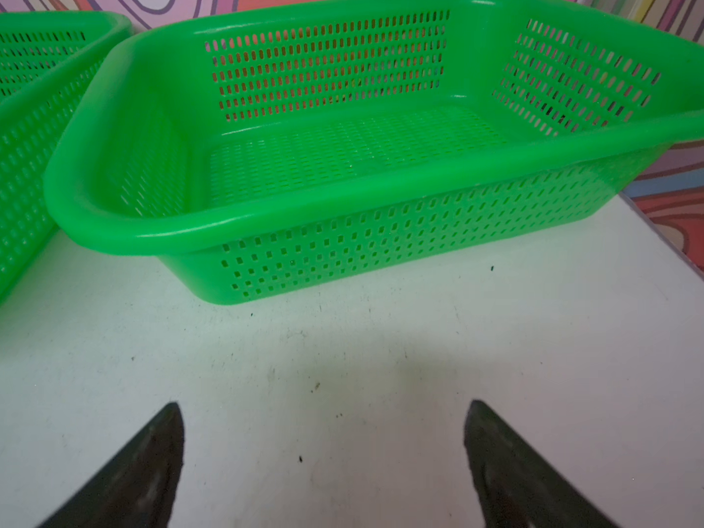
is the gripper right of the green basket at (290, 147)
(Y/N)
Y
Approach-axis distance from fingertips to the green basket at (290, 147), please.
About 11 in, forward only.
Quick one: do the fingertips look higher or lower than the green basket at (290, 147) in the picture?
In the picture, the fingertips appear lower than the green basket at (290, 147).
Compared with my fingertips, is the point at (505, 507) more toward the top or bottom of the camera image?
The point at (505, 507) is closer to the bottom edge than the fingertips.
